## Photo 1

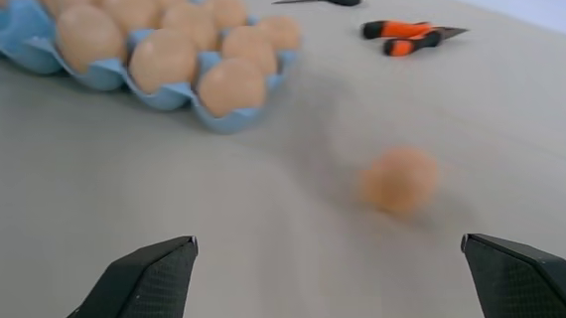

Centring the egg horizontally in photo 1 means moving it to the right.
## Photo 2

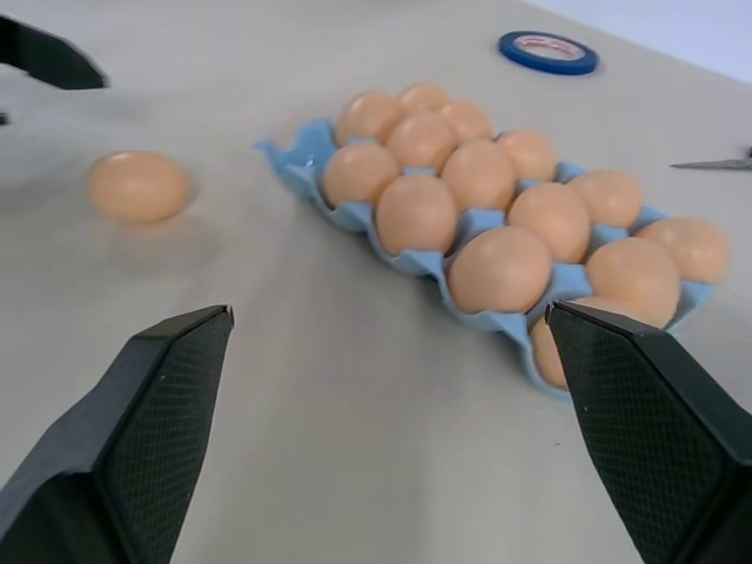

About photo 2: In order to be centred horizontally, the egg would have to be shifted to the left.
